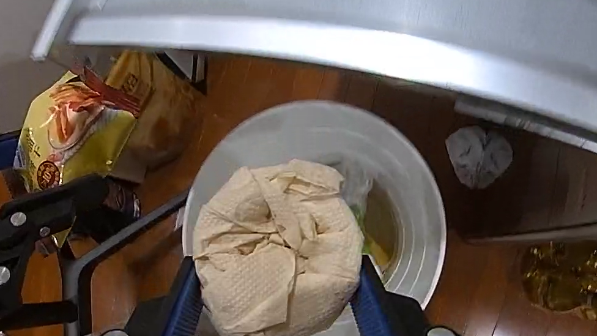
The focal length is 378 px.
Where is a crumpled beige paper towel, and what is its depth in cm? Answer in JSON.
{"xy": [276, 250], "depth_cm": 10.7}
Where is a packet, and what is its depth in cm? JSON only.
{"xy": [77, 139], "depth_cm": 14.9}
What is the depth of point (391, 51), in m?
0.14
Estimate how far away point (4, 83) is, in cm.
56.4
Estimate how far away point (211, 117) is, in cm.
100.6
